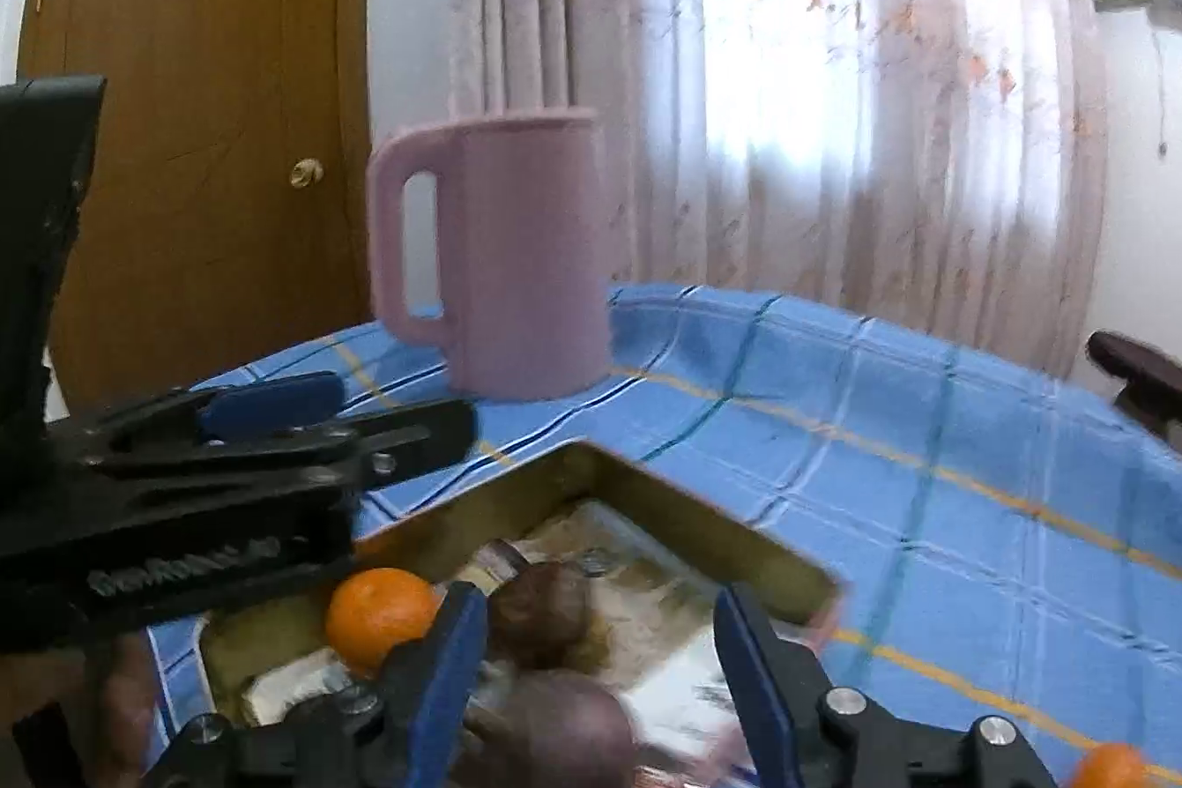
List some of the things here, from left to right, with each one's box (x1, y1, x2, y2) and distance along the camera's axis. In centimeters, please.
orange fruit: [325, 568, 438, 676]; 17.9 cm
pink plastic pitcher: [368, 109, 610, 400]; 34.7 cm

